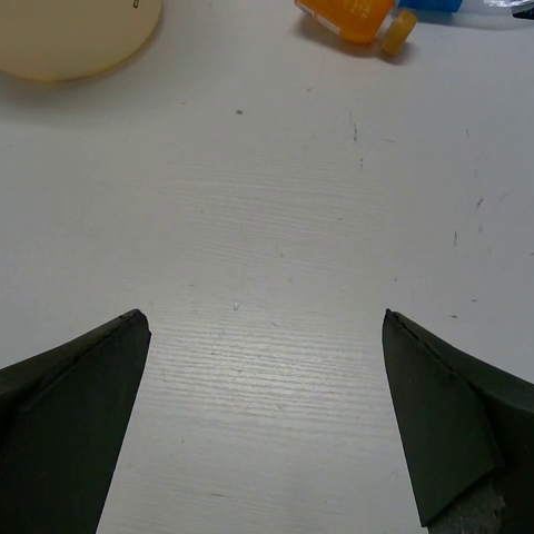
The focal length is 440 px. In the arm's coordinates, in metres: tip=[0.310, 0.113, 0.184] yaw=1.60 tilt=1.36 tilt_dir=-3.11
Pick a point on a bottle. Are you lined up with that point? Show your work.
Bottle: at (361, 21)
Where the gripper would land if lowered straight down: (277, 410)
Offset right in the picture ~ 0.076 m
Offset up in the picture ~ 0.353 m
Picture right, in the arm's axes = (cos(yaw), sin(yaw)) = (cos(1.60), sin(1.60)) = (-0.029, 1.000)
Picture up, in the arm's axes = (-sin(yaw), cos(yaw)) = (-1.000, -0.029)
Move = offset right * picture right + offset up * picture up = 0.076 * (-0.029, 1.000) + 0.353 * (-1.000, -0.029) = (-0.355, 0.066) m
New position = tip + move = (0.310, 0.113) + (-0.355, 0.066) = (-0.045, 0.179) m
Length of the move = sqrt((-0.355)**2 + 0.066**2) = 0.361 m
Lined up (within 0.02 m)? 0.361 >= 0.02, so no
